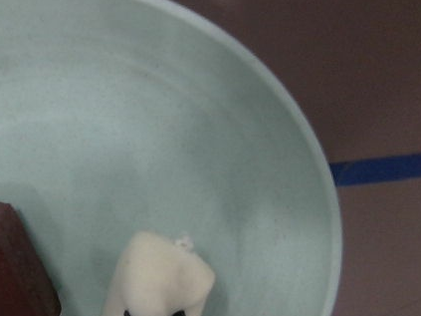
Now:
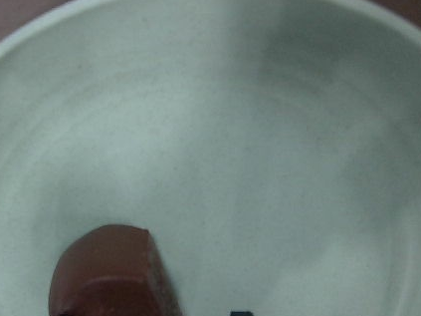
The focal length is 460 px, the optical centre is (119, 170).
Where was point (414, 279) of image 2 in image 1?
[257, 241]
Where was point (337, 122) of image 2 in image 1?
[169, 102]
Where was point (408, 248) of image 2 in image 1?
[248, 213]
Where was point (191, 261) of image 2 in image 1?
[61, 235]
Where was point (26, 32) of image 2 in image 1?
out of view
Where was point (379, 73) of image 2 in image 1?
[187, 56]
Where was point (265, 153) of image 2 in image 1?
[112, 132]
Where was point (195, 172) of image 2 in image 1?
[53, 153]
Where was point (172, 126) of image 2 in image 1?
[27, 112]
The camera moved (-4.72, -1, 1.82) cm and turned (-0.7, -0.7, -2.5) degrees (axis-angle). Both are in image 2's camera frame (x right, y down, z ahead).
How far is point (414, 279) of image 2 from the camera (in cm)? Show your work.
In image 1: (257, 241)
Lens distortion: small
With the camera's turn undone = (257, 241) rotated by (0.7, 0.7, 2.5) degrees = (260, 242)
Shift in x = 260 - 414 = -154 px
Pixels from centre = 260 - 119 = 141 px
Depth = (focal length · move right - pixels from centre · move ahead) / shift = (460 · (-4.72) - 141 · 1.82) / (-154) = (-2171.2 - 256.62) / (-154) = -2427.82 / (-154) = 15.8 cm
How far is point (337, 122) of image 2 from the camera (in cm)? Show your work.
In image 1: (169, 102)
Lens distortion: small
With the camera's turn undone = (169, 102) rotated by (0.7, 0.7, 2.5) degrees = (178, 99)
Shift in x = 178 - 337 = -159 px
Pixels from centre = 178 - 119 = 59 px
Depth = (focal length · move right - pixels from centre · move ahead) / shift = (460 · (-4.72) - 59 · 1.82) / (-159) = (-2171.2 - 107.38) / (-159) = -2278.58 / (-159) = 14.3 cm
